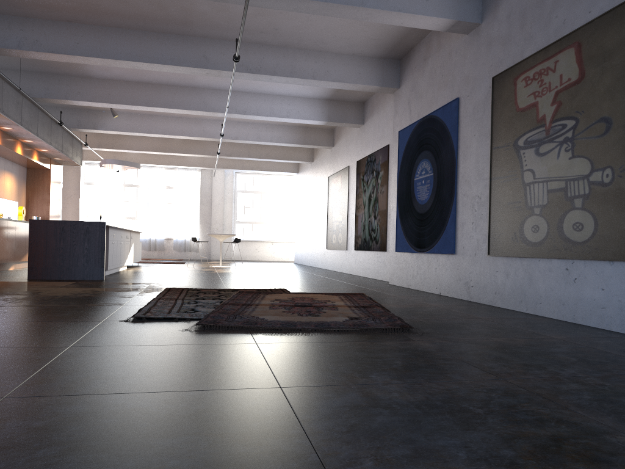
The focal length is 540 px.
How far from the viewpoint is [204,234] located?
74.3ft

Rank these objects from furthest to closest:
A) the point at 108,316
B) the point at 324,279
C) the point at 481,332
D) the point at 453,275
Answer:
the point at 324,279 → the point at 453,275 → the point at 108,316 → the point at 481,332

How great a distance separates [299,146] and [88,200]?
1099 centimetres

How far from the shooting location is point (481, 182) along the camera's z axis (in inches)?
261

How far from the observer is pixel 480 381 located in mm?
2601

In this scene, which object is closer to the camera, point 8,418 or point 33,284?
point 8,418

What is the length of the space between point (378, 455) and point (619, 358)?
7.46 feet

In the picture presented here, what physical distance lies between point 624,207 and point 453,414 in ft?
10.2

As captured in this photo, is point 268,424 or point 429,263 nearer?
point 268,424

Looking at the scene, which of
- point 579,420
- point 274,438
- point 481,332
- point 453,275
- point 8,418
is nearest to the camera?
point 274,438

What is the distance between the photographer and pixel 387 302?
636 centimetres

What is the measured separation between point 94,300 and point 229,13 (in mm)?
4550

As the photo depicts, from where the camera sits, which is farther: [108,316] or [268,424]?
[108,316]

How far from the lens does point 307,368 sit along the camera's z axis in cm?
279

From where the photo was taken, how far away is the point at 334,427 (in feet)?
6.18

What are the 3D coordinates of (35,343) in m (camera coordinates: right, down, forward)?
(-1.82, 0.59, 3.28)

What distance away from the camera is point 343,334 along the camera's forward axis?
3.90 metres

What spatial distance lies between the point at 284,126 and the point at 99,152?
8103mm

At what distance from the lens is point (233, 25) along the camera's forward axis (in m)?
8.21

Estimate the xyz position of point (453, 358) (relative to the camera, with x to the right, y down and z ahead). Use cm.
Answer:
(69, 65, 316)

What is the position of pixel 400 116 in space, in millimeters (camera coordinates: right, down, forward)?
(1137, -2271, 9446)

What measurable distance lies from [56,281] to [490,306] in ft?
21.3

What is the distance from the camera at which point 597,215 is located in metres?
4.65
